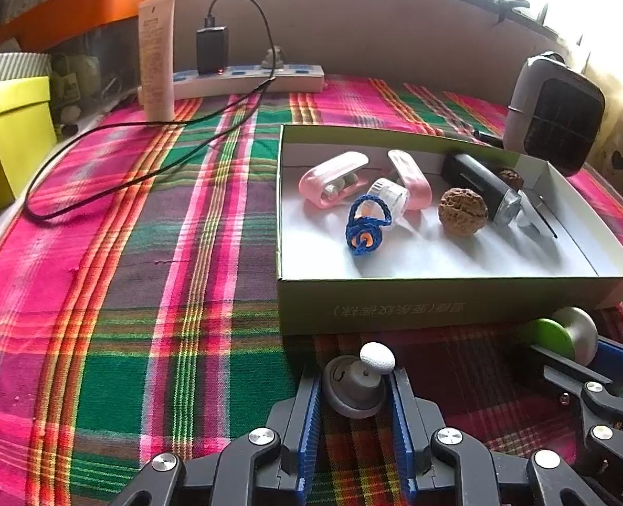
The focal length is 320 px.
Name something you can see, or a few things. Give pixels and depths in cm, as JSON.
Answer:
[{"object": "plaid cloth", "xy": [118, 329], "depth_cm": 13.6}, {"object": "green box lid", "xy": [438, 303], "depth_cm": 12.5}]

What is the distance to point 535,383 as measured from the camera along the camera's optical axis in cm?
11.0

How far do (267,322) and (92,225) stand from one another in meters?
0.155

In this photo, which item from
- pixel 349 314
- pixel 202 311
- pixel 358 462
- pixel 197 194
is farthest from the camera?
pixel 197 194

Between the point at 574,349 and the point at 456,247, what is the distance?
9.6cm

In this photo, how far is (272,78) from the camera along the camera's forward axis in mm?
357

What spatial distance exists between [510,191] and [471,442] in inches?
7.35

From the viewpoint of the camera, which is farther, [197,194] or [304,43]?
[304,43]

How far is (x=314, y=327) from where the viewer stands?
13.1 cm

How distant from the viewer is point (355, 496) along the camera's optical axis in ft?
0.298

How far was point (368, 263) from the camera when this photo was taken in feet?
0.556

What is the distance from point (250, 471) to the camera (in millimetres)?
62

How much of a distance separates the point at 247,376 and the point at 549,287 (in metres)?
0.147

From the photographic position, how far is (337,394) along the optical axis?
0.351 feet

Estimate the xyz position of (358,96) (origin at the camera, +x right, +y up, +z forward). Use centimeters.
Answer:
(5.6, 21.2, 39.7)

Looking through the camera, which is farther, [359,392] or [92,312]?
[92,312]

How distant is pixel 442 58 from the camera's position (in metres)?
0.517

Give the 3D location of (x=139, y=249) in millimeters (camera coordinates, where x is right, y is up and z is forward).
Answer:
(-103, 5, 174)
